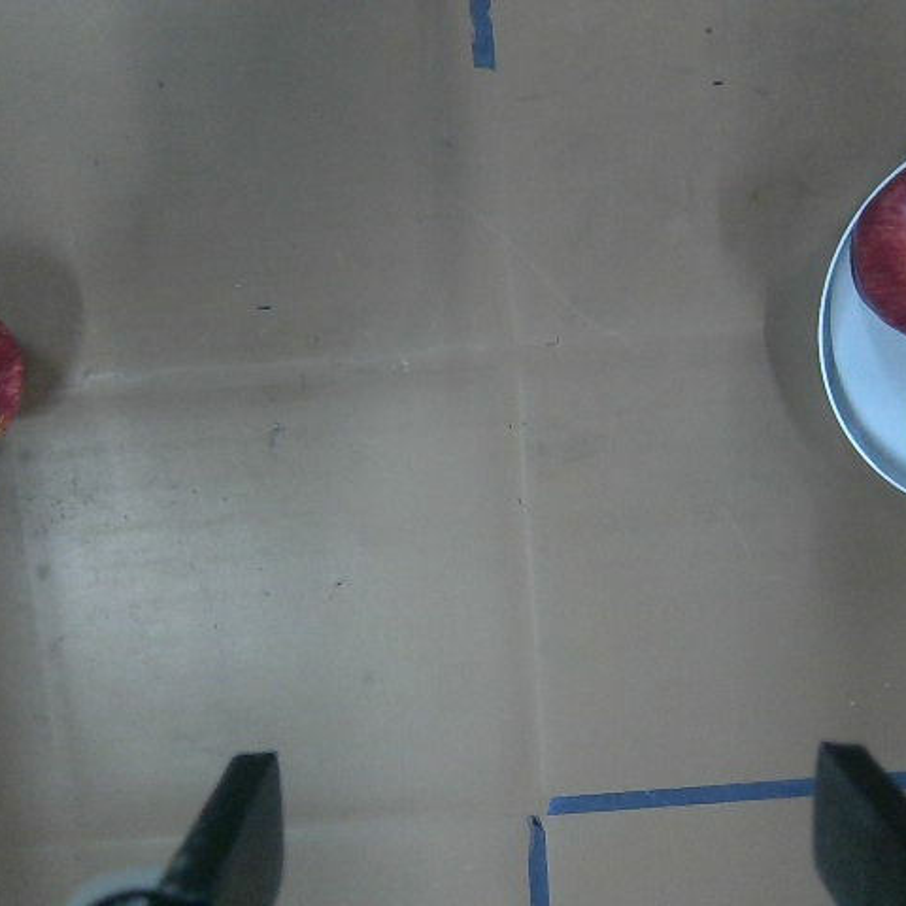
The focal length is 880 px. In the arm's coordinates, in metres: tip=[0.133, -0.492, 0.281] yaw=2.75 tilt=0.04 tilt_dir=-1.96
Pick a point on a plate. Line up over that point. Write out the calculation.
Plate: pixel (874, 369)
Going straight down, the gripper lands at: (503, 526)
Gap right in the picture: about 0.179 m
Gap up in the picture: about 0.075 m
Picture right, in the arm's axes = (cos(yaw), sin(yaw)) = (cos(2.75), sin(2.75)) = (-0.924, 0.382)
Picture up, in the arm's axes = (-sin(yaw), cos(yaw)) = (-0.382, -0.924)
Move = gap right * picture right + gap up * picture up = 0.179 * (-0.924, 0.382) + 0.075 * (-0.382, -0.924) = (-0.194, -0.001) m
Goal = tip + move = (0.133, -0.492) + (-0.194, -0.001) = (-0.061, -0.493) m
Length of the move = sqrt((-0.194)^2 + (-0.001)^2) = 0.194 m
Lined up to begin with (within 0.02 m)? 0.194 >= 0.02, so no
